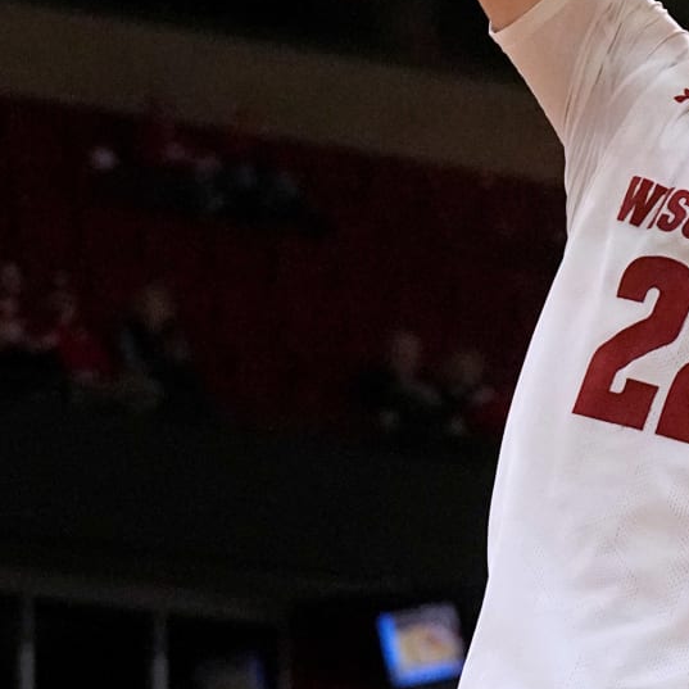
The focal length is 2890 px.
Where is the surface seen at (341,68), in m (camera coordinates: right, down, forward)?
(-0.02, -1.89, 19.77)

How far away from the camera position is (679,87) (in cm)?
373

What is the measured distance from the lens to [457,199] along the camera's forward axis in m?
19.9

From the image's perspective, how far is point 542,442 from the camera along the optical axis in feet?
11.6

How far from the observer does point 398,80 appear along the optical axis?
19961 millimetres

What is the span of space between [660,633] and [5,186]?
15.0m

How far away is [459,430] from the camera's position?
698 inches

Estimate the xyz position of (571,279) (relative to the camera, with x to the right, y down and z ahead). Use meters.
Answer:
(0.29, -0.08, 3.63)

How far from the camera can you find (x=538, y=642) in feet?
11.3

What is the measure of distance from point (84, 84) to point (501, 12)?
15.3 m

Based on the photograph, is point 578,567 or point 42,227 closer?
point 578,567

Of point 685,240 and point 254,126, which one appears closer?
point 685,240

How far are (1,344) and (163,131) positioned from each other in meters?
3.07

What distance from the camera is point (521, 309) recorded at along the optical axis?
64.1ft

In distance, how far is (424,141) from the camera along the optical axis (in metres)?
20.1

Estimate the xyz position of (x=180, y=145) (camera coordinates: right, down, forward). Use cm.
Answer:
(-107, -130, 1885)

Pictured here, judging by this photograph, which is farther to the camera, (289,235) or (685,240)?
(289,235)

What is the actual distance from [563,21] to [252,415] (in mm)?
13988

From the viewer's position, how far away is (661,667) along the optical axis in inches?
134

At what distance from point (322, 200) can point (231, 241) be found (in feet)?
2.81

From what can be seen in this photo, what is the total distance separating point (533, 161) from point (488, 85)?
0.64 meters
